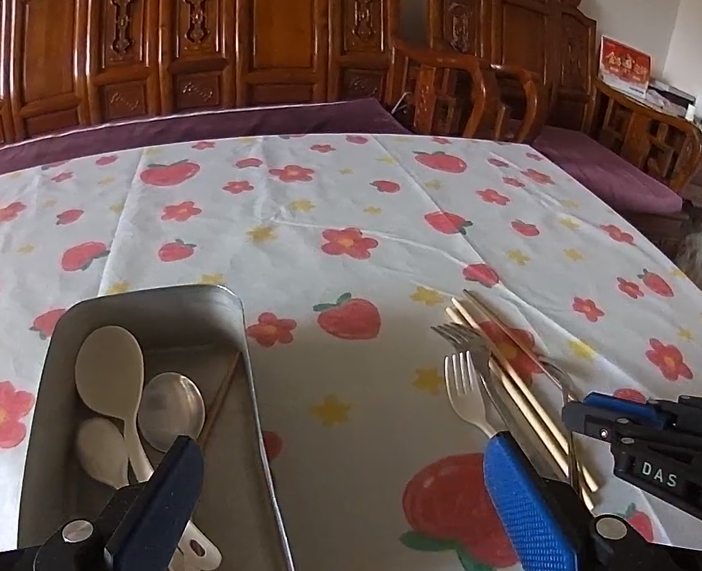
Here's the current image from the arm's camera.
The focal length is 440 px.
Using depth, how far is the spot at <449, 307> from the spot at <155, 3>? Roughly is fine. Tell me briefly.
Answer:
About 121 cm.
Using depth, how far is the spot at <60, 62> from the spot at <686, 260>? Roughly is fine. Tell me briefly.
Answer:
About 228 cm.
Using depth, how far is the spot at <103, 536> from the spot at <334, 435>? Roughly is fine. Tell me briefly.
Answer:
About 20 cm.
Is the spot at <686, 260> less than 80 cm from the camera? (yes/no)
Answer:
no
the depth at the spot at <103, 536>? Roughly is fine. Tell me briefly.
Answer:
I'd say 7 cm.
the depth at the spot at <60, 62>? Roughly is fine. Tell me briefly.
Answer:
Around 97 cm.
